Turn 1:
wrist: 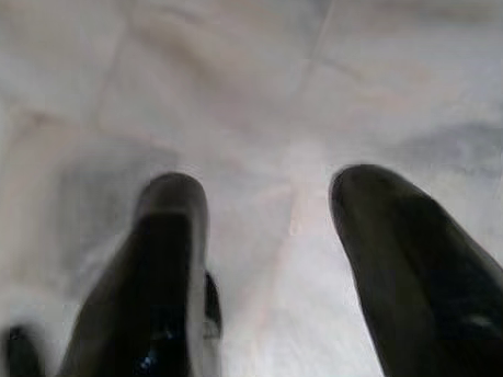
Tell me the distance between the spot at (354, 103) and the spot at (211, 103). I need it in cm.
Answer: 21.0
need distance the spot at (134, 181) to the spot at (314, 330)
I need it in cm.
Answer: 33.5
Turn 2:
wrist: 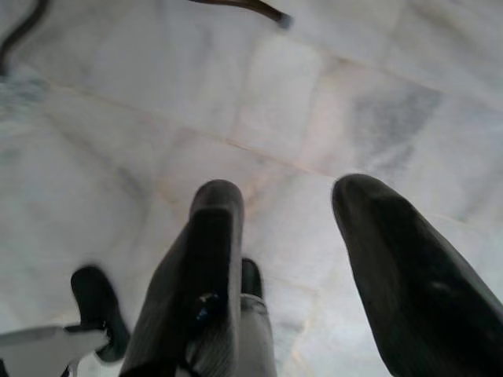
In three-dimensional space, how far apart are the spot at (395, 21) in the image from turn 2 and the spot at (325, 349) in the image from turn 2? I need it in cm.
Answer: 71.0
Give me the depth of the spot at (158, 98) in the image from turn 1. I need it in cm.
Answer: 64.9
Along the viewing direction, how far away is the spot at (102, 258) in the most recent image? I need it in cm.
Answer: 64.7
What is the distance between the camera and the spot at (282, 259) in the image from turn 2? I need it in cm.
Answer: 64.0
